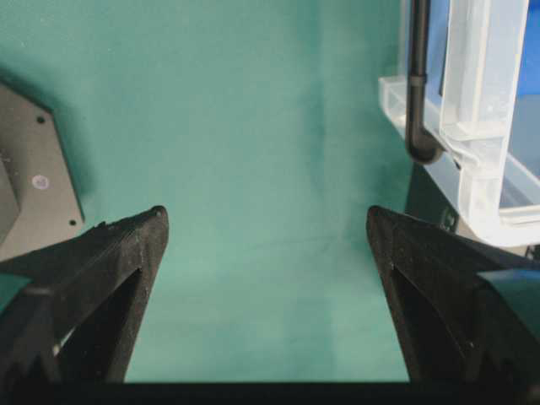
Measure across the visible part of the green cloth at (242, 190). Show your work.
Physical size ≈ 25.3 cm
Edges: (78, 190), (407, 190)
Size in pixels = 407 − 78 = 329 px
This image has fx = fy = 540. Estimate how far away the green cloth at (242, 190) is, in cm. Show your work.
Distance from the camera = focal length × physical size / size in pixels = 540 × 25.3 / 329 = 41.5 cm
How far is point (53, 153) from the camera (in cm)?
36.5
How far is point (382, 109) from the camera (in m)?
0.381
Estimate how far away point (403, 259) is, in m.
0.139
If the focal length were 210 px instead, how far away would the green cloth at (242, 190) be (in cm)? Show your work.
Distance from the camera = focal length × physical size / size in pixels = 210 × 25.3 / 329 = 16.1 cm
